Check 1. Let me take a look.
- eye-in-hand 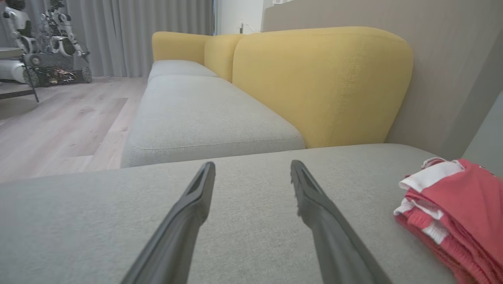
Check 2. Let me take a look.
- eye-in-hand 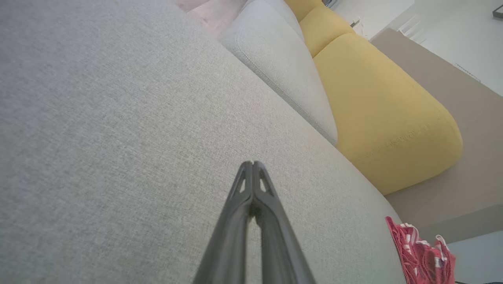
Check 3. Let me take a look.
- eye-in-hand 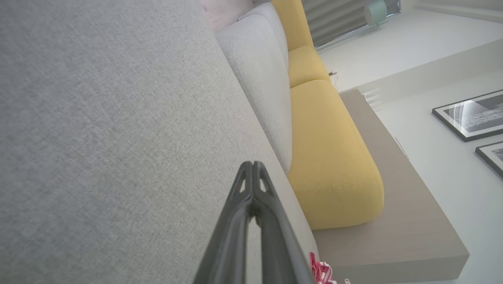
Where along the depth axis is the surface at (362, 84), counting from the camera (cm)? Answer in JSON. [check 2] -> {"answer_cm": 90.3}
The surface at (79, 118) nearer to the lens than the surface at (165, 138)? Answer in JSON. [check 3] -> {"answer": true}
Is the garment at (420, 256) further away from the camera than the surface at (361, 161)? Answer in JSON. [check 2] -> {"answer": false}
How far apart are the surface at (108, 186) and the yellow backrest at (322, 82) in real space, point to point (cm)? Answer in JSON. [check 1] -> {"answer_cm": 62.5}
